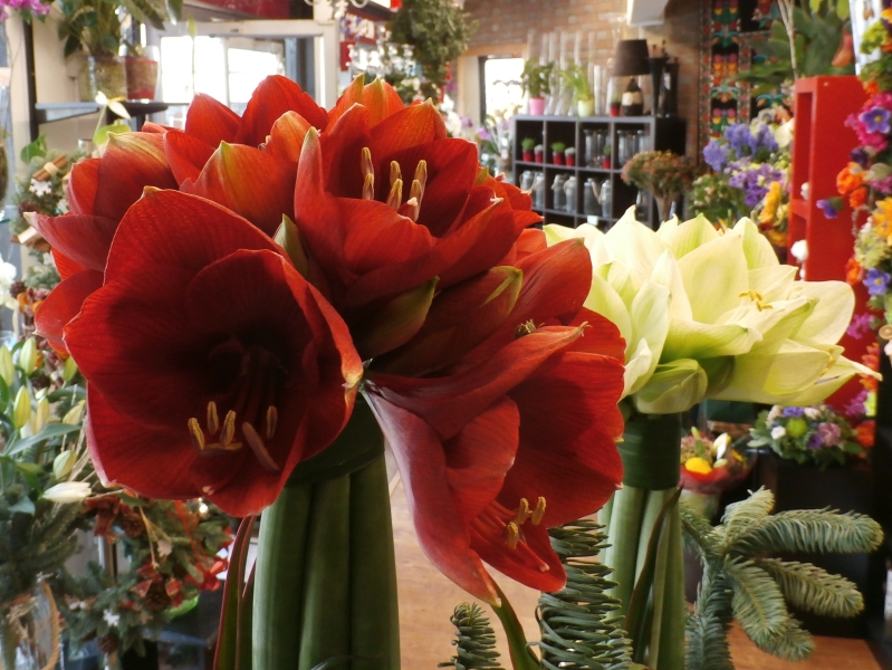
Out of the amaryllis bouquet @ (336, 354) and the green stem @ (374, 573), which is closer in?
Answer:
The amaryllis bouquet
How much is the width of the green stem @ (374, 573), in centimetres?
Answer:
2.6 cm
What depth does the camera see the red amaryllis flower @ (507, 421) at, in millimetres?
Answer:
723 mm
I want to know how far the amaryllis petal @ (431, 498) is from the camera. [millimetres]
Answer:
722 mm
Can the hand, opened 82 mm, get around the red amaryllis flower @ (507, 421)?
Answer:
No
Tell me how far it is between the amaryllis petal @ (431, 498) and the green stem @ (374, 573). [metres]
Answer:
0.123 m
